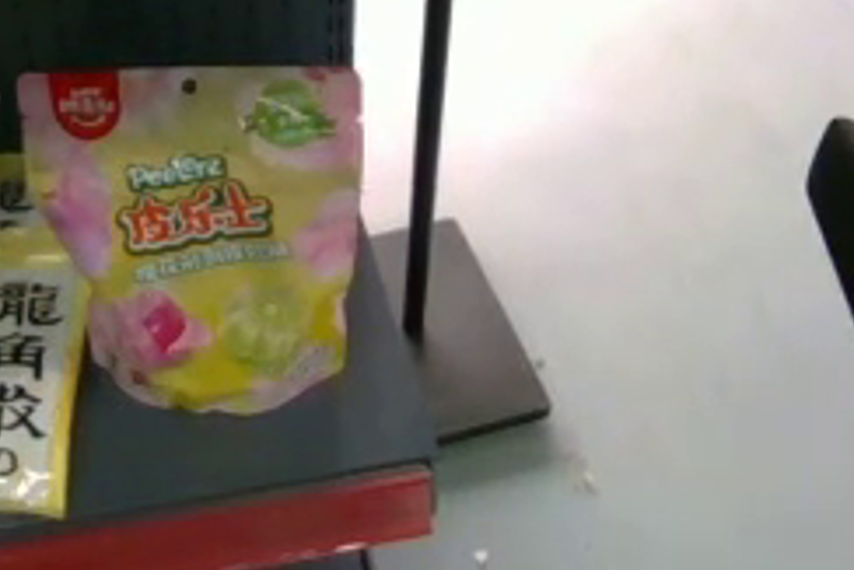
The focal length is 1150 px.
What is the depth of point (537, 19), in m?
1.779
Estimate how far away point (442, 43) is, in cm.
103.8
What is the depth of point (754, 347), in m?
1.348
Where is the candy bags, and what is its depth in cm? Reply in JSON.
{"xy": [194, 236], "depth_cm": 59.7}
